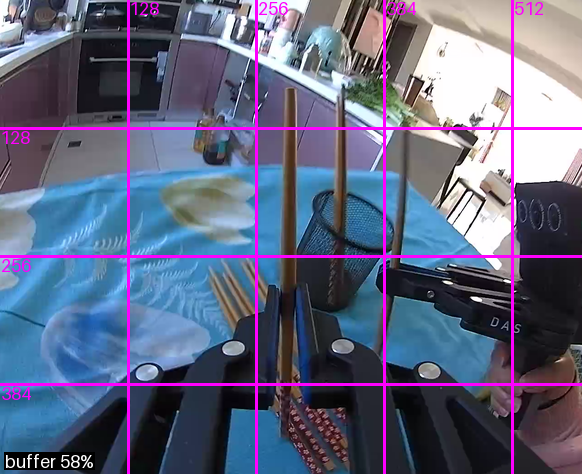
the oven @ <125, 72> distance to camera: 166 cm
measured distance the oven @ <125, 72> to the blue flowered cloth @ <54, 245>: 222 cm
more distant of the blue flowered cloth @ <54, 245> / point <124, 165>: point <124, 165>
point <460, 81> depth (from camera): 405 cm
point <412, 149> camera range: 88 cm
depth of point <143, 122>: 202 cm
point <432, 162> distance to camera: 102 cm
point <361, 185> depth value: 52 cm
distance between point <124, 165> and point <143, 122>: 74 cm
